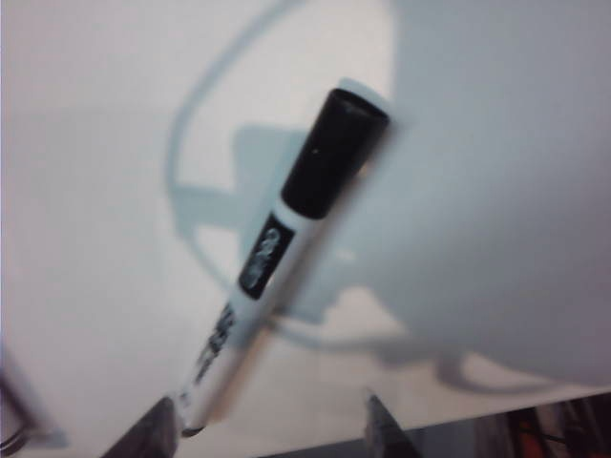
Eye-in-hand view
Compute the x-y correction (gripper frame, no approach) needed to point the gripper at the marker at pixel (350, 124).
0.7 in to the right; 1.9 in up
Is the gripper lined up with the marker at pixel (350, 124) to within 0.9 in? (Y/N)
N
